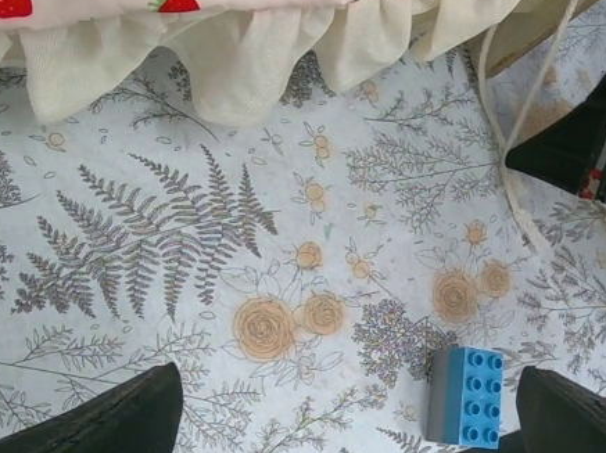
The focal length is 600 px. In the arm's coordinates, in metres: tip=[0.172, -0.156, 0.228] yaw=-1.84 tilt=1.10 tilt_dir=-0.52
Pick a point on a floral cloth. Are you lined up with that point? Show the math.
Floral cloth: at (11, 265)
Going straight down, the gripper lands at: (184, 395)
Gap right in the image ~ -0.093 m
Gap up in the image ~ 0.068 m
Image right, in the arm's axes = (cos(yaw), sin(yaw)) = (cos(-1.84), sin(-1.84)) = (-0.266, -0.964)
Image up, in the arm's axes = (-sin(yaw), cos(yaw)) = (0.964, -0.266)
Move = gap right * image right + gap up * image up = -0.093 * (-0.266, -0.964) + 0.068 * (0.964, -0.266) = (0.090, 0.072) m
Goal = tip + move = (0.172, -0.156) + (0.090, 0.072) = (0.262, -0.084) m
Distance to move = sqrt(0.090**2 + 0.072**2) = 0.115 m
Lined up (within 0.02 m)? 0.115 >= 0.02, so no
